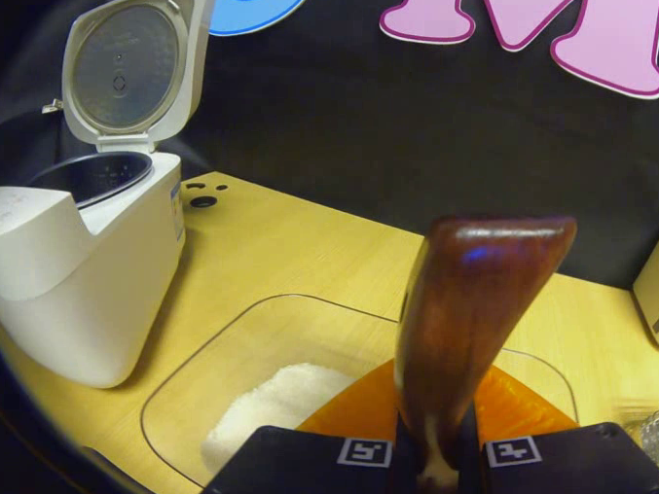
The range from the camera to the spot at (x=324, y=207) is 58.7 centimetres.
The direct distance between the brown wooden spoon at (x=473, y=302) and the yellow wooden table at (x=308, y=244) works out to 43.1 centimetres.
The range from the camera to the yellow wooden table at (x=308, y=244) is 48.3 centimetres.
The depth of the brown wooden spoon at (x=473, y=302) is 5.7 centimetres.
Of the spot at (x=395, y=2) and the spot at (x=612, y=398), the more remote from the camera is the spot at (x=395, y=2).
